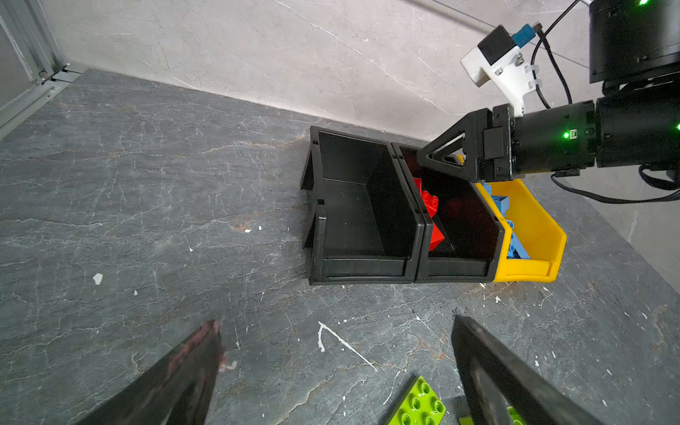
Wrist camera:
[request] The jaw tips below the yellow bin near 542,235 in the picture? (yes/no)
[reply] Yes.
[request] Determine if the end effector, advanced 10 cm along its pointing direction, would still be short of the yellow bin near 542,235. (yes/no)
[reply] Yes
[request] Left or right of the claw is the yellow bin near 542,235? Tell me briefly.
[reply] Should be right.
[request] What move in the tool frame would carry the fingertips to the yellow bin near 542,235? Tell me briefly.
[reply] Move 30.7 cm right, 11.6 cm down and 23.3 cm forward.
